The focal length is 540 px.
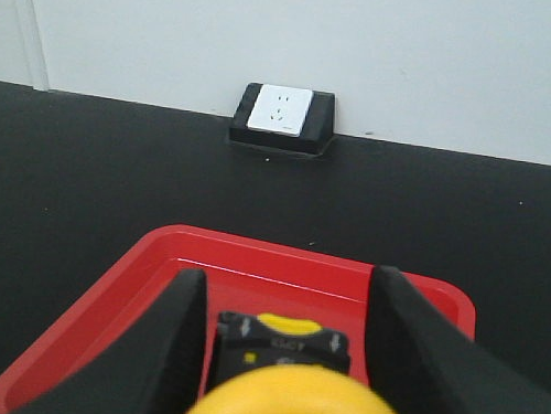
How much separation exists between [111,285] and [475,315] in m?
0.33

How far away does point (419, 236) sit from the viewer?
2.091ft

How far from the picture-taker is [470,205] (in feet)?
2.29

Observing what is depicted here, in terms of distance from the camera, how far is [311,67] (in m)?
0.85

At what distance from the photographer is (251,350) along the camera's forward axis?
0.339 ft

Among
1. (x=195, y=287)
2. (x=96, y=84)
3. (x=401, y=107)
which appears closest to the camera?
(x=195, y=287)

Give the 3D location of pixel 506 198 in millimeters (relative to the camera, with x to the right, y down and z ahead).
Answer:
(304, -12, 714)

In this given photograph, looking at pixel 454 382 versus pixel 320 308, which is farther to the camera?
pixel 320 308

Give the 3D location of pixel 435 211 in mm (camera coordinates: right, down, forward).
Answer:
(203, 5, 687)

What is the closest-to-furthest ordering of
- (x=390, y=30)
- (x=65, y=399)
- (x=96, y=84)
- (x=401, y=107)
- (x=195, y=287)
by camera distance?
1. (x=65, y=399)
2. (x=195, y=287)
3. (x=390, y=30)
4. (x=401, y=107)
5. (x=96, y=84)

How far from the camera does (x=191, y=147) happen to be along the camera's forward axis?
2.766ft

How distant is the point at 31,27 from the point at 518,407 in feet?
3.65

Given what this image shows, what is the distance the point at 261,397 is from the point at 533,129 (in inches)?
31.80

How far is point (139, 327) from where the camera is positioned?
93 millimetres

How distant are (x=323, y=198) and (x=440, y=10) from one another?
1.027ft

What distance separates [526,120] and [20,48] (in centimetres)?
91.1

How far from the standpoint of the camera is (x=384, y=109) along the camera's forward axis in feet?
2.78

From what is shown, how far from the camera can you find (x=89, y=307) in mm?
490

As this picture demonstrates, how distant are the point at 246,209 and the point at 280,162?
13.9 centimetres

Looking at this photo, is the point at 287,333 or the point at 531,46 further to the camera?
the point at 531,46

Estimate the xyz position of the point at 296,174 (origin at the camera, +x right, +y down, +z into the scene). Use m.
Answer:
(0.030, -0.045, 0.768)

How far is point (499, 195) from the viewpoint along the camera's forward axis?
28.32 inches
